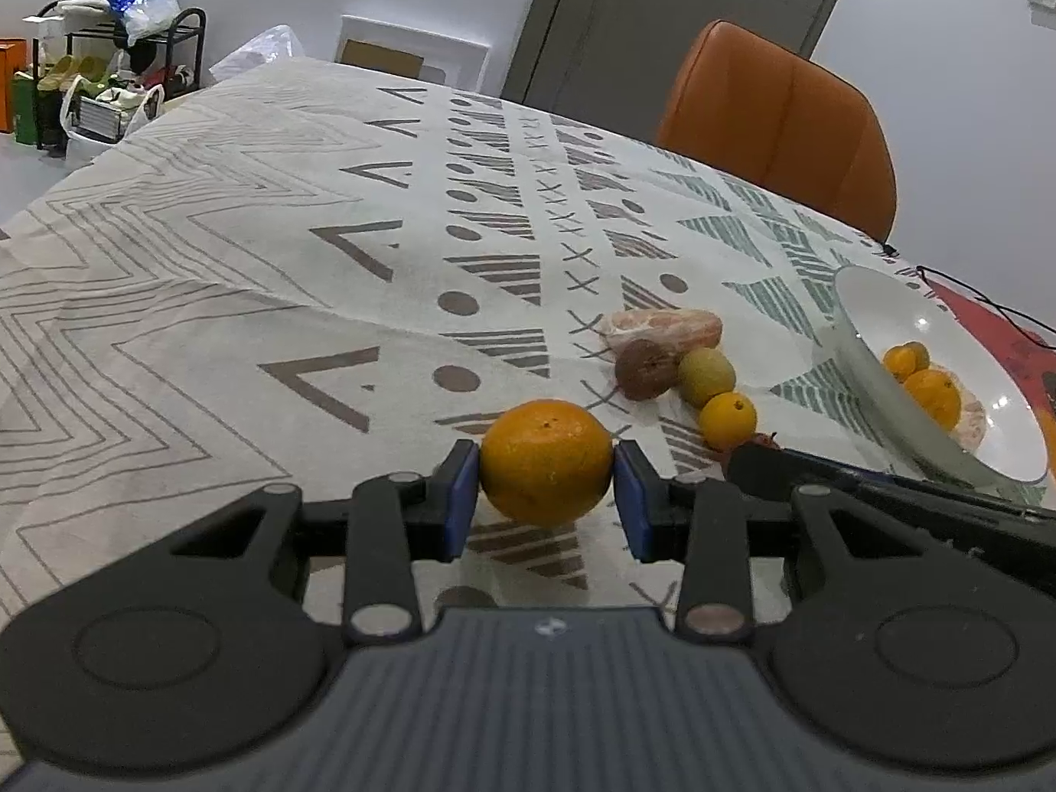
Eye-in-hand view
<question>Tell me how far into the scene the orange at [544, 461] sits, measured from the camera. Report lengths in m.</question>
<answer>0.138 metres</answer>
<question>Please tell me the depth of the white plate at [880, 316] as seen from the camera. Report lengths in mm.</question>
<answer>367 millimetres</answer>
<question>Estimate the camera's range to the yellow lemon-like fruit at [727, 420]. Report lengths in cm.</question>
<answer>21.9 centimetres</answer>
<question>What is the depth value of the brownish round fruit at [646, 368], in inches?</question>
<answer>9.1 inches</answer>
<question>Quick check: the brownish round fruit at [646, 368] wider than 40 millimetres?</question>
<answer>no</answer>
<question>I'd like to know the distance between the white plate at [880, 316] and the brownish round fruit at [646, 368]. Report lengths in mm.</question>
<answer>245 millimetres</answer>
